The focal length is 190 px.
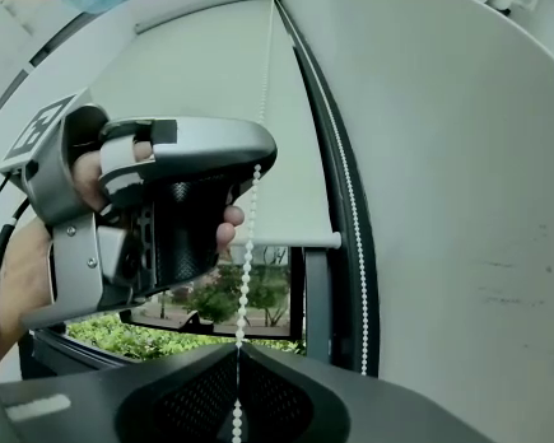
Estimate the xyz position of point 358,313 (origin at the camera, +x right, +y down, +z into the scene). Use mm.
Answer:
(96, 101, 200)

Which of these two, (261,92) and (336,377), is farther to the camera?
(261,92)

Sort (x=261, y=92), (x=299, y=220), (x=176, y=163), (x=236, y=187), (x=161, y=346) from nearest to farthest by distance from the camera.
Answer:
(x=176, y=163)
(x=236, y=187)
(x=299, y=220)
(x=261, y=92)
(x=161, y=346)

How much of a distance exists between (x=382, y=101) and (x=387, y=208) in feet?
0.366

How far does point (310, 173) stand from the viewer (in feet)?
0.999

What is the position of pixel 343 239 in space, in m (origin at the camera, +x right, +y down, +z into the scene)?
(0.086, 0.022, 0.247)

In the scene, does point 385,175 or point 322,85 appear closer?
point 385,175

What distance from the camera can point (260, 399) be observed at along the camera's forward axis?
7.0 cm

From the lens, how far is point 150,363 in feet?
0.189

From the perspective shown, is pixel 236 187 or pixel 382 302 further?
pixel 382 302

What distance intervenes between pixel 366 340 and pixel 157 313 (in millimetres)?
651

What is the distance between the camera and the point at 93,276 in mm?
66

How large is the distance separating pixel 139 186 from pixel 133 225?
0.126 feet

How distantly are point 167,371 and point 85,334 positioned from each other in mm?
951

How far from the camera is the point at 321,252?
0.268m

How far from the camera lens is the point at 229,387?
0.078m

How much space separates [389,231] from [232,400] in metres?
0.206

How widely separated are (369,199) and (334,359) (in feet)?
0.708

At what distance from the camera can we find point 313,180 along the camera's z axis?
0.300 m

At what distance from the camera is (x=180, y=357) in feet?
0.227

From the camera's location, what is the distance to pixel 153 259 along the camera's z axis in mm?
115

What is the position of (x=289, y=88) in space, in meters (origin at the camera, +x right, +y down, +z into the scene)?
(0.034, -0.279, 0.378)

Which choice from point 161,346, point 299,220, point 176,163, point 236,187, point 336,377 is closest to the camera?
point 336,377
